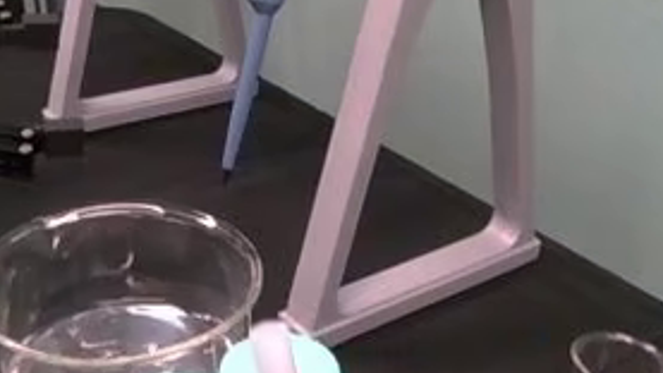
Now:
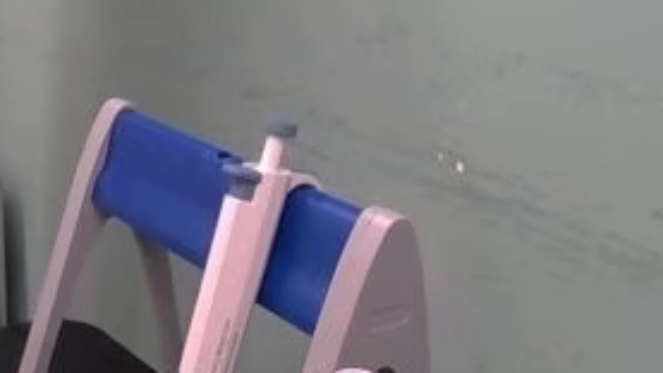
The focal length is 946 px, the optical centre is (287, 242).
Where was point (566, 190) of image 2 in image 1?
out of view
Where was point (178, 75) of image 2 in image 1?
out of view
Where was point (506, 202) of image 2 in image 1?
out of view
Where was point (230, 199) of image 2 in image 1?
out of view
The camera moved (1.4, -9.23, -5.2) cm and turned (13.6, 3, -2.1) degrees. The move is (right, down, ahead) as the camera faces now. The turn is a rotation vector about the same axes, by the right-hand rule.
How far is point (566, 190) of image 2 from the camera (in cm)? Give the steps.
Same point in image 1: out of view, so can't triangulate
Depth by eye ≈ 79.9 cm
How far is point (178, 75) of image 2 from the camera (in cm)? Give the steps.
Same point in image 1: out of view, so can't triangulate
Depth by eye ≈ 124.9 cm
